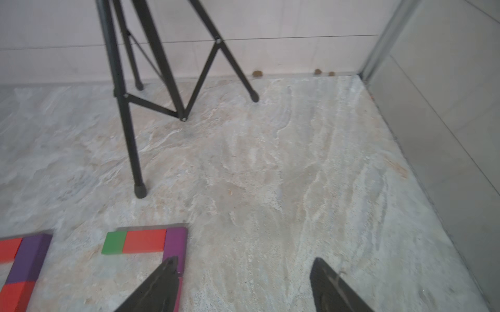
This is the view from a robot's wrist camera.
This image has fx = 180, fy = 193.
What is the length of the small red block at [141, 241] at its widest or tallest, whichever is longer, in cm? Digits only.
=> 5.8
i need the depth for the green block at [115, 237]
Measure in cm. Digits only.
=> 26.3
